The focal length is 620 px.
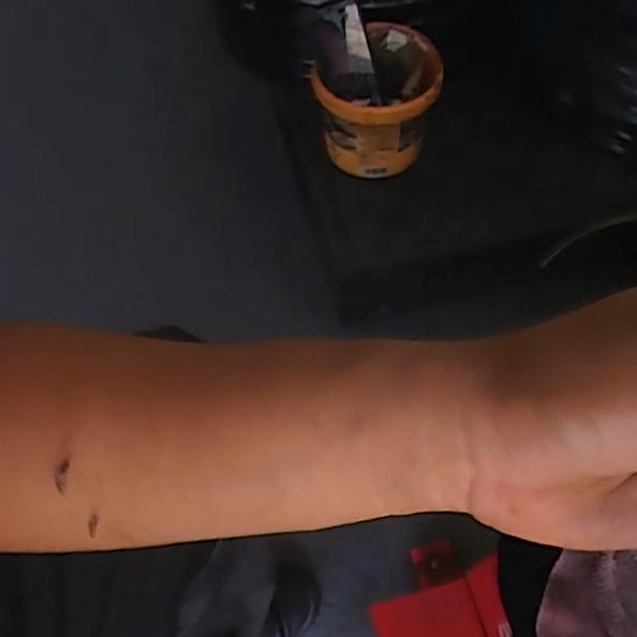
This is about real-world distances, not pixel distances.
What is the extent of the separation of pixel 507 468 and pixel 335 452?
55mm

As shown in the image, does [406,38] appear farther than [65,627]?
Yes

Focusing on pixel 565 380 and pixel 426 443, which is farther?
pixel 426 443

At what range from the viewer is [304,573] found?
0.780 meters

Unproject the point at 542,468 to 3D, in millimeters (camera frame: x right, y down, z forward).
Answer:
(63, 42, 175)

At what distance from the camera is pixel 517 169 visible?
3.307 ft

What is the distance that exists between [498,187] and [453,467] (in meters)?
0.907

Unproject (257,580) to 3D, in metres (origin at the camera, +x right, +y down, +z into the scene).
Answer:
(-0.059, 0.254, 0.600)

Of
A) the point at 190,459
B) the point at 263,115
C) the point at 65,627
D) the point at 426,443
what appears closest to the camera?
the point at 426,443

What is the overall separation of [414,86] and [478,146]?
0.493ft

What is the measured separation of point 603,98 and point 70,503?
3.199 ft

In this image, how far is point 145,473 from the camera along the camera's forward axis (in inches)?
8.96

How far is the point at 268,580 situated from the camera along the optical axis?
611 millimetres

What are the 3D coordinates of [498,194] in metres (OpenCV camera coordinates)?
(0.299, -0.206, 1.032)

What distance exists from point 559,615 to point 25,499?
0.197 m

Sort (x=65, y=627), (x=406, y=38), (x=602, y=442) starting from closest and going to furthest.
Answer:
(x=602, y=442), (x=65, y=627), (x=406, y=38)

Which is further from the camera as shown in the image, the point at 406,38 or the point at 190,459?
the point at 406,38

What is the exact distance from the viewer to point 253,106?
1.079 meters

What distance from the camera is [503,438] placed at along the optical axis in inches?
6.97

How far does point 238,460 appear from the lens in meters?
0.214

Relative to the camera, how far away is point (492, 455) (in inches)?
7.15

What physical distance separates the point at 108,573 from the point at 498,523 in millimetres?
198

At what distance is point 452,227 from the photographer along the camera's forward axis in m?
1.042
